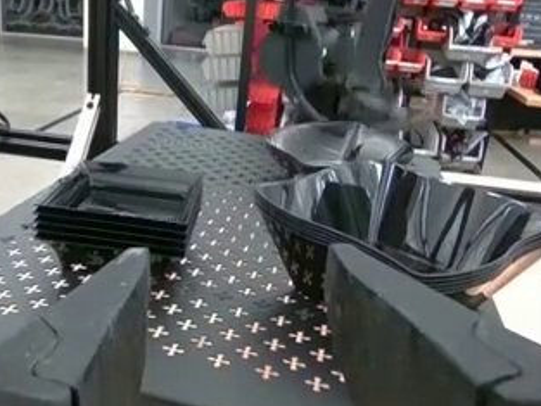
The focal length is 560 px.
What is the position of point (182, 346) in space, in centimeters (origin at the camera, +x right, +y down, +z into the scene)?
(-3.2, 5.1, 19.9)

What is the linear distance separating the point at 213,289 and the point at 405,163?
264 millimetres

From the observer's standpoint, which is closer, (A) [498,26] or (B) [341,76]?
(B) [341,76]

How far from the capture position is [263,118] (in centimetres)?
288.5

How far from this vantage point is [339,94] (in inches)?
21.99

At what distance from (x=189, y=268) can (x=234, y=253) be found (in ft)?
0.09

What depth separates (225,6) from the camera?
9.587 feet

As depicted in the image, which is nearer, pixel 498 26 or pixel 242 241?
pixel 242 241

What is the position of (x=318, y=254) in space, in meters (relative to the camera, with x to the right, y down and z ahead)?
(0.019, 0.021, 0.237)

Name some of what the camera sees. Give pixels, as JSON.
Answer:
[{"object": "square plates", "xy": [121, 204]}, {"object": "bowls", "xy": [403, 225]}]

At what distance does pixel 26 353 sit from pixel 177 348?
0.461 ft

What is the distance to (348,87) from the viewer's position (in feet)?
1.84

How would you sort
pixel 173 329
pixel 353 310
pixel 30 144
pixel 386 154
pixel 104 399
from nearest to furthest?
1. pixel 104 399
2. pixel 353 310
3. pixel 173 329
4. pixel 386 154
5. pixel 30 144

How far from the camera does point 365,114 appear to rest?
22.59 inches

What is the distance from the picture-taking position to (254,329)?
0.705 ft

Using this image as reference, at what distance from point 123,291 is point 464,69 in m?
2.40

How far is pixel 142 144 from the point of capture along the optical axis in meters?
0.41

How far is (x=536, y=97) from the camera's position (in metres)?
2.31
